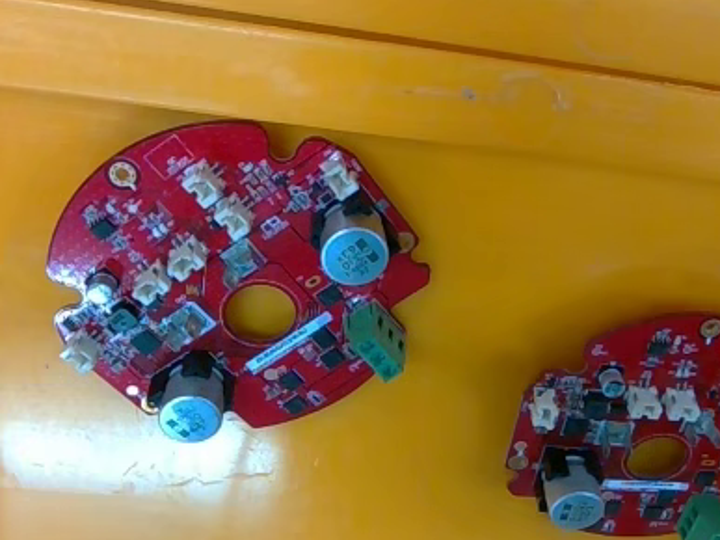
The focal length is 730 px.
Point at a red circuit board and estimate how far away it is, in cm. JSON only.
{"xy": [131, 213], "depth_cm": 17.5}
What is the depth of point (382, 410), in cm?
21.7
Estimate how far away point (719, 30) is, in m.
0.12
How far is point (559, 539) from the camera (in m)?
0.24
